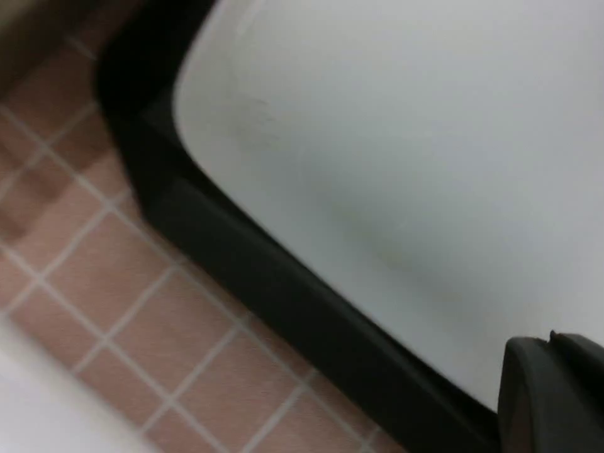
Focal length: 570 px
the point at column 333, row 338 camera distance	27.7 cm.
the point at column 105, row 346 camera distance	27.4 cm.
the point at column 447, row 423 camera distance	27.3 cm.
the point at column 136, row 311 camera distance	27.7 cm.
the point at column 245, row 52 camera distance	28.8 cm.
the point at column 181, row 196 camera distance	27.9 cm.
